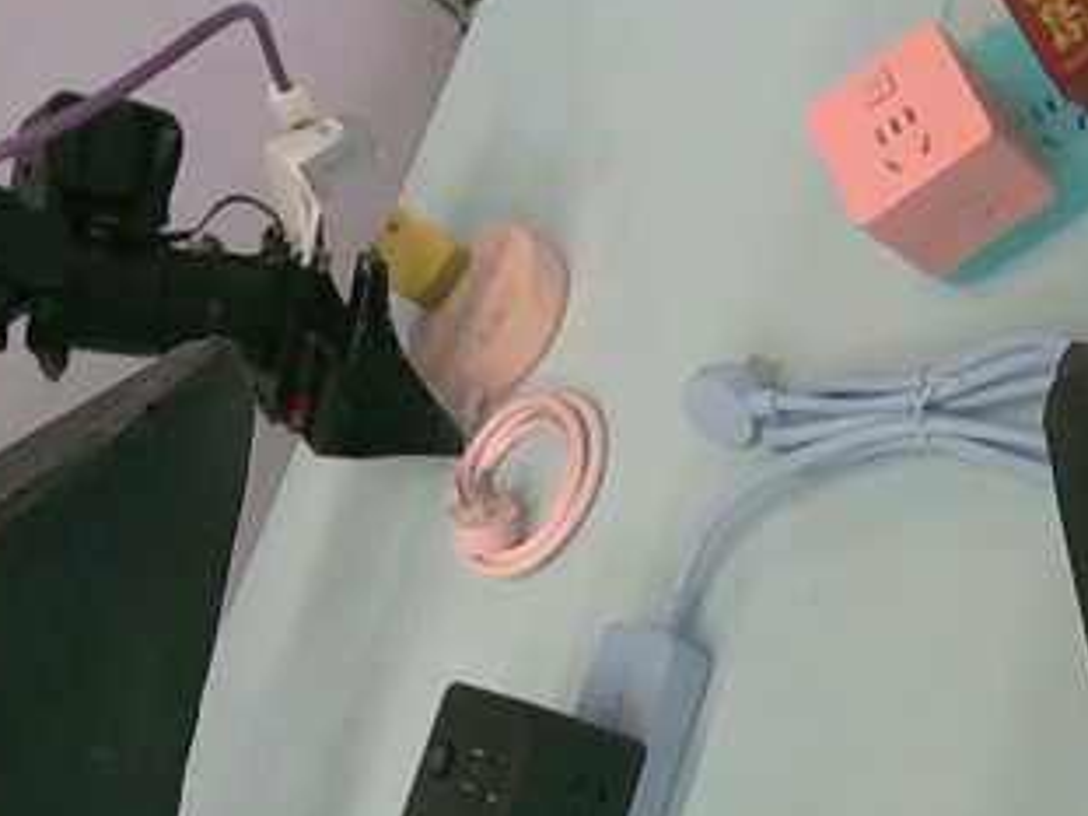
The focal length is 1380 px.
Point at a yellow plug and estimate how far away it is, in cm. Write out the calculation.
Pixel: (421, 253)
Endpoints: (381, 237), (454, 285)
Span in the image = √((454 − 381)² + (285 − 237)²) = 87 px
Actual span ≈ 4.7 cm
Depth = focal length × actual span / span in the image = 1380 × 4.7 / 87 = 74.6 cm
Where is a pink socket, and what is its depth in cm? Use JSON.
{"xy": [519, 302], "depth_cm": 71.7}
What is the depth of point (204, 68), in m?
0.93
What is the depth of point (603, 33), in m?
0.80
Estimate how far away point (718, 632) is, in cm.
54.6
